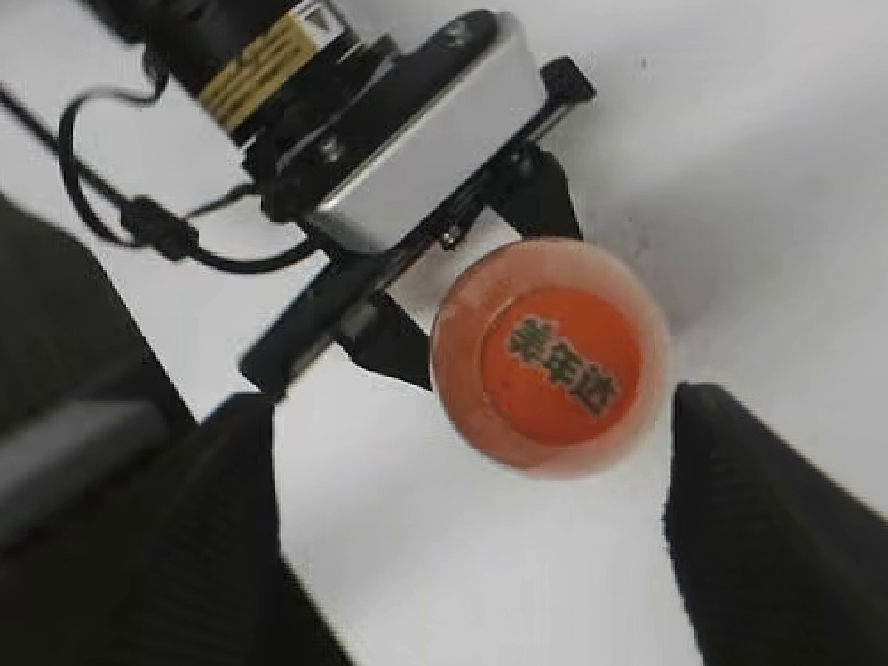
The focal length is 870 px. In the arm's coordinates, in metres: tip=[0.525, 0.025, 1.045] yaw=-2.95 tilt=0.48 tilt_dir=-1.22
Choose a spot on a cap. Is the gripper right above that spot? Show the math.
Cap: at (555, 350)
Where the gripper would land: (493, 420)
Offset right in the image ~ 0.012 m
Offset up in the image ~ 0.013 m
Image right, in the arm's axes = (cos(yaw), sin(yaw)) = (cos(-2.95), sin(-2.95)) = (-0.982, -0.190)
Image up, in the arm's axes = (-sin(yaw), cos(yaw)) = (0.190, -0.982)
Move = offset right * image right + offset up * image up = 0.012 * (-0.982, -0.190) + 0.013 * (0.190, -0.982) = (-0.009, -0.015) m
New position = tip + move = (0.525, 0.025) + (-0.009, -0.015) = (0.516, 0.010) m
Distance to move = sqrt((-0.009)**2 + (-0.015)**2) = 0.017 m
Lined up (within 0.02 m)? 0.017 < 0.02, so yes
